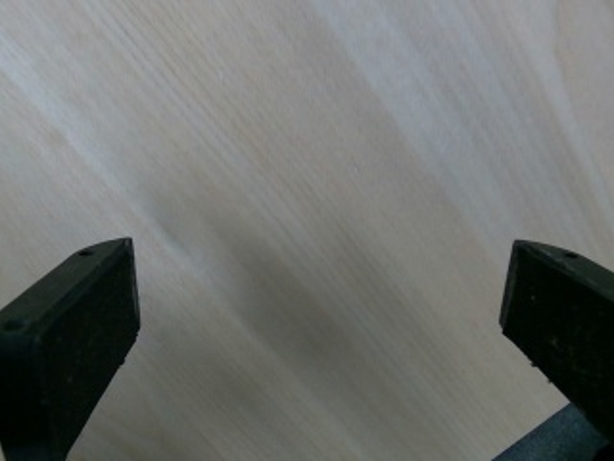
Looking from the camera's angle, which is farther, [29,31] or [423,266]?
[423,266]

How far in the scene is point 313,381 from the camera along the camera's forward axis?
0.146 meters

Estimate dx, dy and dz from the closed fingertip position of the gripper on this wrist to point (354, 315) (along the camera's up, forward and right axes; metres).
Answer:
(-0.022, 0.030, 0.013)

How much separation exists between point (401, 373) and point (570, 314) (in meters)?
0.083

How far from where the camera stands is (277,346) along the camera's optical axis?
14.1cm

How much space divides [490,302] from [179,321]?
0.106m

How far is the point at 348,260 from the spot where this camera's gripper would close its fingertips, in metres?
0.027

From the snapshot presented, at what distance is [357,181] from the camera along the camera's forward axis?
13.2 cm

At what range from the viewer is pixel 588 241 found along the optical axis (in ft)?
0.486

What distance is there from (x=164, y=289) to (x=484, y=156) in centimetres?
11.1

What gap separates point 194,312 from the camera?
0.439 ft

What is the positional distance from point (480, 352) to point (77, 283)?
135 millimetres

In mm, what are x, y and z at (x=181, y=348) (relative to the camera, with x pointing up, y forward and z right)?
(-39, 136, -42)

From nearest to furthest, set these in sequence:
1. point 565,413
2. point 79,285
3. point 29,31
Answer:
point 79,285 < point 29,31 < point 565,413

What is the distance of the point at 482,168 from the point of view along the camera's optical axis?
13.7 centimetres

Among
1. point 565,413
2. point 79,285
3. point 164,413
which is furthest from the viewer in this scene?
point 565,413

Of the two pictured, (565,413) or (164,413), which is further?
(565,413)

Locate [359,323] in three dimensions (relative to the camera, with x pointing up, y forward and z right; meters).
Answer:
(-0.032, 0.143, 0.018)

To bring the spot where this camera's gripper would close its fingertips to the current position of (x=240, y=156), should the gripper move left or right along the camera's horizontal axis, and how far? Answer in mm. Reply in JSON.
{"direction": "left", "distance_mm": 22}

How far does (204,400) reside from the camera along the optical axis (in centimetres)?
14.1

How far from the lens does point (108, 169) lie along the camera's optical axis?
121 mm

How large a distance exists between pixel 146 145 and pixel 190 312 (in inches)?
2.13

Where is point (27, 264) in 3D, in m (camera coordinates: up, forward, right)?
(-0.010, 0.123, -0.086)

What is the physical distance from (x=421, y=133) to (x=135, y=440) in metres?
0.141

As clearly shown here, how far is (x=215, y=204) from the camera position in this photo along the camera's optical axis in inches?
5.01

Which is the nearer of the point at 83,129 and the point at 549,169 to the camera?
the point at 83,129

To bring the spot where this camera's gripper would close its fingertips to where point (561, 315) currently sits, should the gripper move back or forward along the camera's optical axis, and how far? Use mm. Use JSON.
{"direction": "back", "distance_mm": 35}
